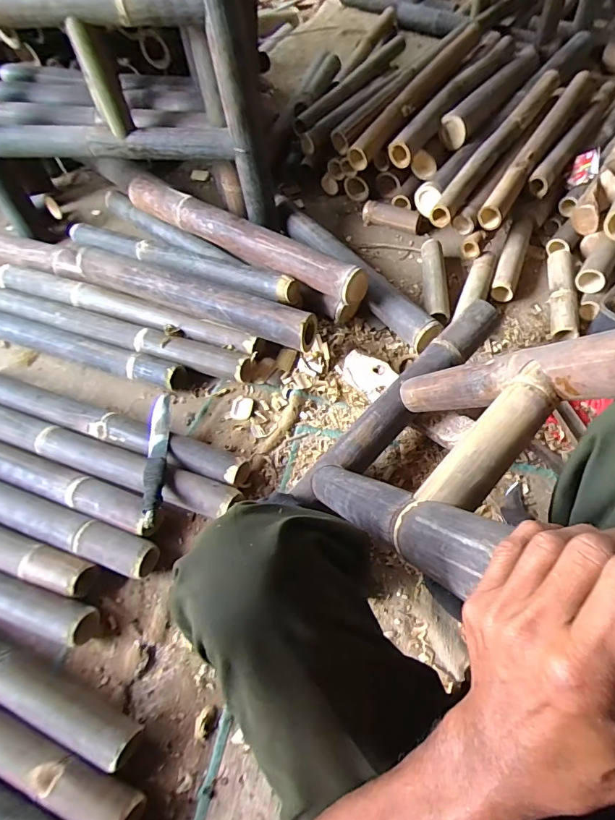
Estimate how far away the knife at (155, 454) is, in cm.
78.2
